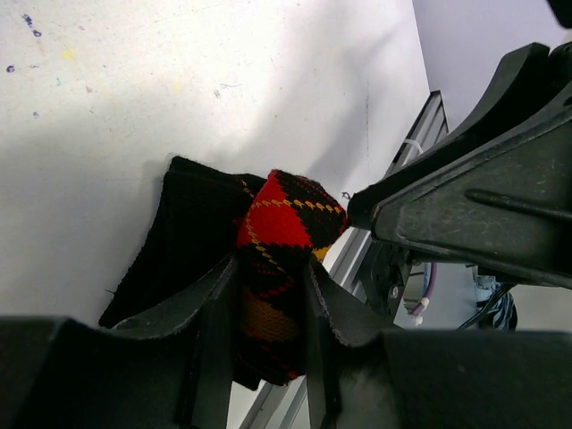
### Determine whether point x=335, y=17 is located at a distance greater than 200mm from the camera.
yes

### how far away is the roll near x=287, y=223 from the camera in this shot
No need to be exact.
The distance between the lens and the roll near x=287, y=223 is 125mm.

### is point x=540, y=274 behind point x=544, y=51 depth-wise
no

